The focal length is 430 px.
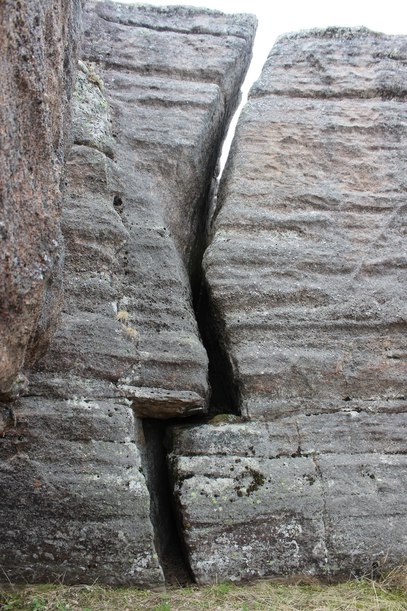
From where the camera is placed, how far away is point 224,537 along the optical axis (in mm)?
3426

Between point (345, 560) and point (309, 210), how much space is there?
11.0 ft

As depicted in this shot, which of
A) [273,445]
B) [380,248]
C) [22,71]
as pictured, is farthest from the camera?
[380,248]

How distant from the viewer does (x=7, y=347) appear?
2.31m

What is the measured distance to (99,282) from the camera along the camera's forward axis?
4082 millimetres

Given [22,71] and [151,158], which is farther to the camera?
[151,158]

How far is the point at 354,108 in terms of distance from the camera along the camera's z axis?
17.5 ft

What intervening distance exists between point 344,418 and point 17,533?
9.46ft

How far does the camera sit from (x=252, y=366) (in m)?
4.02

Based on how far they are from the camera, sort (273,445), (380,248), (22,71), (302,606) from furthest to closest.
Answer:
(380,248) > (273,445) > (302,606) > (22,71)

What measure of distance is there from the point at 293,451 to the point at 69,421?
6.41 feet

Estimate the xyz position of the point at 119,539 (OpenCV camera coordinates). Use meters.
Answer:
(-0.66, 1.84, 3.34)

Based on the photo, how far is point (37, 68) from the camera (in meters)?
2.32

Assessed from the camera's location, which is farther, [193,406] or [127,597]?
[193,406]

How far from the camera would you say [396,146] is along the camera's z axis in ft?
16.6

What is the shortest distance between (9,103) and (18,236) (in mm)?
646

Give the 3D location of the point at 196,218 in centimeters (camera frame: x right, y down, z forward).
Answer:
(-9, -107, 527)

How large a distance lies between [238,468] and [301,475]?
54 centimetres

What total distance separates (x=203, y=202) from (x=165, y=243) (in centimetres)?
131

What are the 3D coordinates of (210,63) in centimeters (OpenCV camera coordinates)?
(9, -321, 566)

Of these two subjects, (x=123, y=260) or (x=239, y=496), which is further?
(x=123, y=260)

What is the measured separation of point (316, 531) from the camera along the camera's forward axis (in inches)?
136

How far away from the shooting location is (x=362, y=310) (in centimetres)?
422
